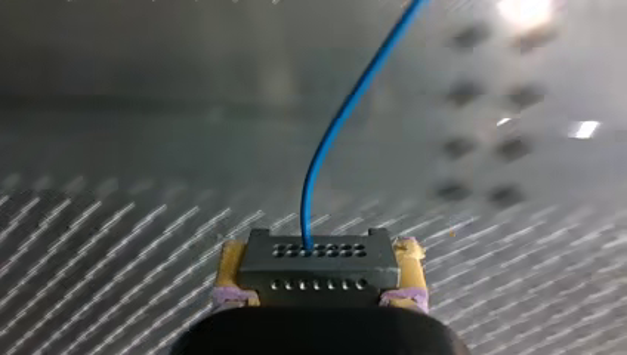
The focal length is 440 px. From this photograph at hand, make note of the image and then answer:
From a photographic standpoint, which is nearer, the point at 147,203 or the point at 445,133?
the point at 445,133

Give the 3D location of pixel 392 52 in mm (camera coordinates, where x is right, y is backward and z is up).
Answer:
(39, -226, 70)

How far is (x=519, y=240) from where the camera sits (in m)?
0.269

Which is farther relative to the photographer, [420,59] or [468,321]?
[468,321]

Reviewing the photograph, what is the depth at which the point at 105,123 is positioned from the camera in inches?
9.92

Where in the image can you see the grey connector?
(318, 259)

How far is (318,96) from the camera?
238 mm

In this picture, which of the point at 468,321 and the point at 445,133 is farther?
the point at 468,321

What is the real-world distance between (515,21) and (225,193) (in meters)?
0.180

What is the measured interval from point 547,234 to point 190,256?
0.729 ft

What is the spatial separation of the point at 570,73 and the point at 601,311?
0.162 metres

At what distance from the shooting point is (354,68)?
0.756 ft

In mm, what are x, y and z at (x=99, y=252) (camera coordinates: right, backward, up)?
(-141, -293, -41)

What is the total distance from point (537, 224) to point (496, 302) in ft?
0.201

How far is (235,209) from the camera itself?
27.2 centimetres

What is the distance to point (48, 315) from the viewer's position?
1.057 feet

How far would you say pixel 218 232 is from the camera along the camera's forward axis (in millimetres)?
281

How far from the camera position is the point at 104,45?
233 mm
